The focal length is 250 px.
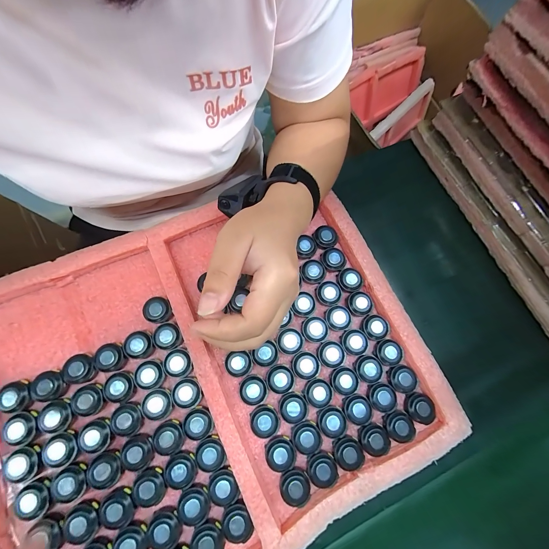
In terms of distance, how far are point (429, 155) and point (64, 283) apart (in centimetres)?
52.0

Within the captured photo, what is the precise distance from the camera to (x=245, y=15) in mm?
174

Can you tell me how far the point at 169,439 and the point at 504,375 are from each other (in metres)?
0.47

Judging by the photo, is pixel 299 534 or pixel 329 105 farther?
pixel 329 105

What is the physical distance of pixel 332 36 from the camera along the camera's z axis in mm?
217

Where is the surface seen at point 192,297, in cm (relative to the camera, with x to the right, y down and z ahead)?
(-9.6, 2.7, 29.1)

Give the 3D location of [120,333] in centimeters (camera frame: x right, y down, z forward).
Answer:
(-17.1, 6.6, 27.6)

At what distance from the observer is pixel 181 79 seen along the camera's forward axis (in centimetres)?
19.6

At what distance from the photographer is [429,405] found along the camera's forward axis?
266mm

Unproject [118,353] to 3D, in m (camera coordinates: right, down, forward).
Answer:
(-0.164, 0.083, 0.261)

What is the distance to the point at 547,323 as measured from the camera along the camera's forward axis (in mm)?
320

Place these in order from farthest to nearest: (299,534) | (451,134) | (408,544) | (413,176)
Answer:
(408,544), (413,176), (451,134), (299,534)

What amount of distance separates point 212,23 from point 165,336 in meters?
0.27

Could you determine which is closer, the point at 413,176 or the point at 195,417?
the point at 195,417

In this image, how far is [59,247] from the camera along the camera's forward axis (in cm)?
69.5

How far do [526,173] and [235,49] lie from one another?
33.6 cm

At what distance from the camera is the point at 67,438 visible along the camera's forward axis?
23.8 cm

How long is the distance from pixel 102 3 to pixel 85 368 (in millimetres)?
293

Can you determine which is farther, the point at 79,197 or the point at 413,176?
the point at 413,176

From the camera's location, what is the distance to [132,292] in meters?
0.29

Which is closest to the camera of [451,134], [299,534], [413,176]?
[299,534]

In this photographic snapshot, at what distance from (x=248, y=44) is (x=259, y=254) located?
6.51 inches

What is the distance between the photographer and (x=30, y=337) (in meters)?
0.27
